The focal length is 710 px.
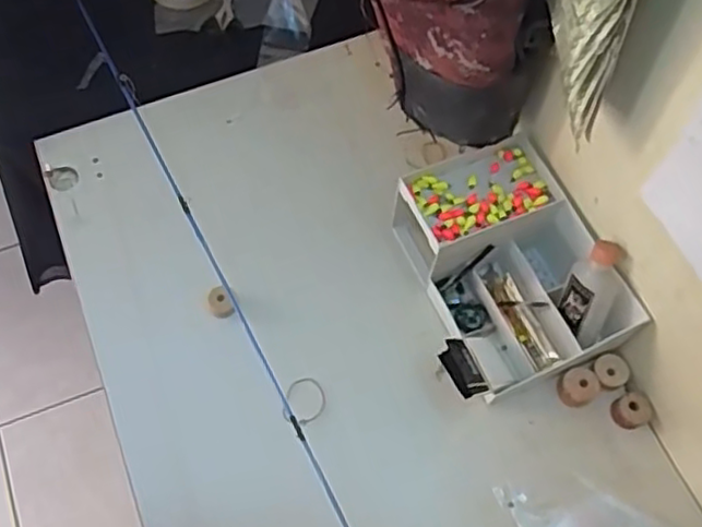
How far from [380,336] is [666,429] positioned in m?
0.287

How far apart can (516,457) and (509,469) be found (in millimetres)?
14

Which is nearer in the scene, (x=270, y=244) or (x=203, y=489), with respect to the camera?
(x=203, y=489)

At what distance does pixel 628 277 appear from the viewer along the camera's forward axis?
69.9 cm

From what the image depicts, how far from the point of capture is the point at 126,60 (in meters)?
0.877

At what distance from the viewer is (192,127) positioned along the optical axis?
0.855 meters

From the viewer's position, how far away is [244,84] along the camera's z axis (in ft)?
2.918

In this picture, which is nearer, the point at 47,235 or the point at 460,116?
the point at 460,116

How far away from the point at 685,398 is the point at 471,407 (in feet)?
0.630

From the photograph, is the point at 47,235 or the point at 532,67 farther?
the point at 47,235

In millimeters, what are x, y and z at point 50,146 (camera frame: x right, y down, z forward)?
(-369, -143, 840)

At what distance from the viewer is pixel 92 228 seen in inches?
32.05

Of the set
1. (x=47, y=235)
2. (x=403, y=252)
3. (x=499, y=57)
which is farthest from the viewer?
(x=47, y=235)

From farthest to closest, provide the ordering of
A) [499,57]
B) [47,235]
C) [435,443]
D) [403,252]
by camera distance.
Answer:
[47,235]
[403,252]
[435,443]
[499,57]

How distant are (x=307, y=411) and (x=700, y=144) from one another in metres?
0.418

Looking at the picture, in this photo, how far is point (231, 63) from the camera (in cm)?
89.1

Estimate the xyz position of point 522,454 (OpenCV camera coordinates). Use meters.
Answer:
(0.164, 0.187, 0.708)

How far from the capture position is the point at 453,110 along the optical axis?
0.690 m

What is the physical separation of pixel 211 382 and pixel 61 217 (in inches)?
11.09

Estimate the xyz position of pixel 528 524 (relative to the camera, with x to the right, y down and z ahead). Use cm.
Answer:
(16.3, 24.4, 67.6)

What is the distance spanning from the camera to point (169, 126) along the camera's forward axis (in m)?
0.855

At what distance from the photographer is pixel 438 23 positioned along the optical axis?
2.059 ft

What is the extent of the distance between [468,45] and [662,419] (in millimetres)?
401
